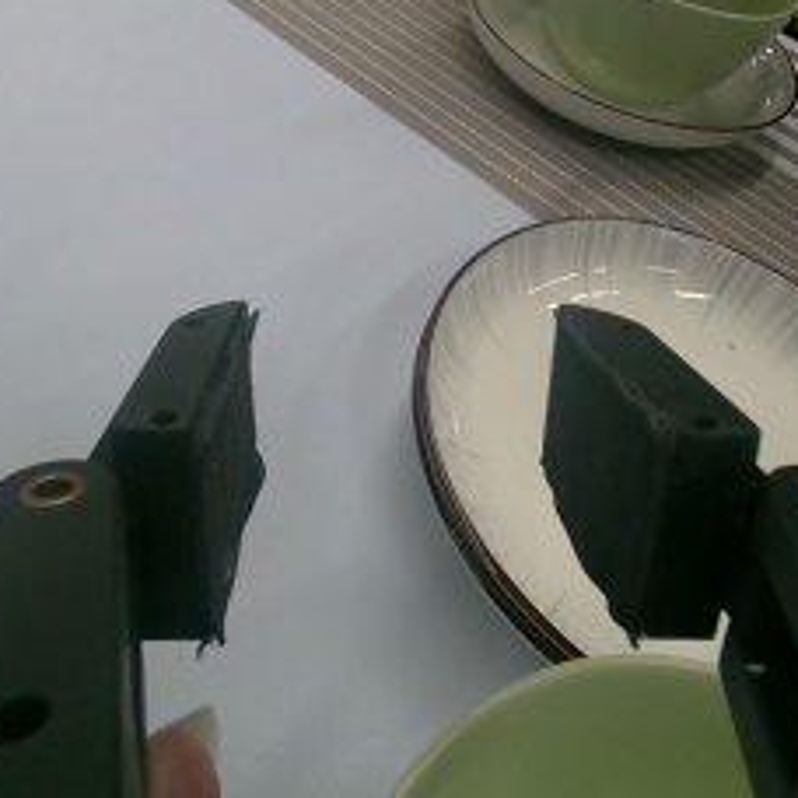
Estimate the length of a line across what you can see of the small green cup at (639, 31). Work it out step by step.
Actual span ≈ 10.1 cm
Edges: (551, 31), (778, 31)
Apparent span = 778 − 551 = 227 px
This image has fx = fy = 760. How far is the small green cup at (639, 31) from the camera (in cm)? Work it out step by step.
Distance = focal length × actual span ÷ apparent span = 760 × 10.1 ÷ 227 = 33.8 cm
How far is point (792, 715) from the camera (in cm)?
6.5
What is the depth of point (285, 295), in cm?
27.4
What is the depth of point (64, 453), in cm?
22.1
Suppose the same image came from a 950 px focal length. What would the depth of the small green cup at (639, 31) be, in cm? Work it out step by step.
Distance = focal length × actual span ÷ apparent span = 950 × 10.1 ÷ 227 = 42.3 cm
